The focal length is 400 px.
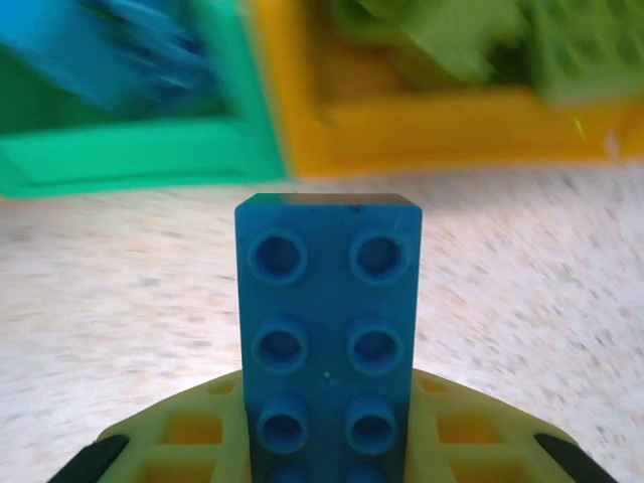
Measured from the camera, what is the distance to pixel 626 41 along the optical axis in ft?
0.34

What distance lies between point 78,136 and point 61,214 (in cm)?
7.1

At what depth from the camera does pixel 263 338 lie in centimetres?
7.1

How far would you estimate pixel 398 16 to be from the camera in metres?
0.12

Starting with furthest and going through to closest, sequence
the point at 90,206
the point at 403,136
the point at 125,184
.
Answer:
the point at 90,206 > the point at 125,184 > the point at 403,136

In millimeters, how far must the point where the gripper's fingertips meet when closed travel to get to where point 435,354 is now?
93

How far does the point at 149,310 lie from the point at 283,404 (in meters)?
0.14

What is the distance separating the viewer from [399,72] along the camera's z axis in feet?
0.51

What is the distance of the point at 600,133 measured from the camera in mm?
117

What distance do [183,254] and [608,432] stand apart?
0.660ft

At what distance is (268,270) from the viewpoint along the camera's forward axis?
0.07 meters

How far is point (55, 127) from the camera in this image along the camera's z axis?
165mm

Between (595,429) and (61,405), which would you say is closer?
(595,429)

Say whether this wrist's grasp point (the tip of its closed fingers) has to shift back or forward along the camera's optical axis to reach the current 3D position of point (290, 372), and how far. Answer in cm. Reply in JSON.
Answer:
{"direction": "back", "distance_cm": 2.4}

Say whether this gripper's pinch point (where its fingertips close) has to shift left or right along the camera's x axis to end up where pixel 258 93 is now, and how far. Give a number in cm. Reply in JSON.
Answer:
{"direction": "left", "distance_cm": 2.0}

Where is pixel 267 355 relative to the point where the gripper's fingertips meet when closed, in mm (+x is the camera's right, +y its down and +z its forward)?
(-11, -15, -22)

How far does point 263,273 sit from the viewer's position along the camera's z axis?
67 millimetres

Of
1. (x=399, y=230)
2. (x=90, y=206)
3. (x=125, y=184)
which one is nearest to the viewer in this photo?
(x=399, y=230)

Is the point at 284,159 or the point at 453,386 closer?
the point at 453,386

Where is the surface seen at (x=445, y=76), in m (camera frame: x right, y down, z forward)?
(0.037, -0.051, 0.119)

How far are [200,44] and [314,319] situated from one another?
0.390 feet

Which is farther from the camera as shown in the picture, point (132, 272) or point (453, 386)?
point (132, 272)

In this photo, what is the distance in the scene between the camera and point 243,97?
0.377 ft

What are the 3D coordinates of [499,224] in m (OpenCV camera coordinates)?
(0.073, -0.009, 0.162)

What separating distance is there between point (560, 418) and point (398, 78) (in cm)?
15.8

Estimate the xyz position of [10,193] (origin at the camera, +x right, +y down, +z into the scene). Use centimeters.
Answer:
(-12.5, -2.1, 15.6)

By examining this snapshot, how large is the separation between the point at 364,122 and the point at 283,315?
0.07 meters
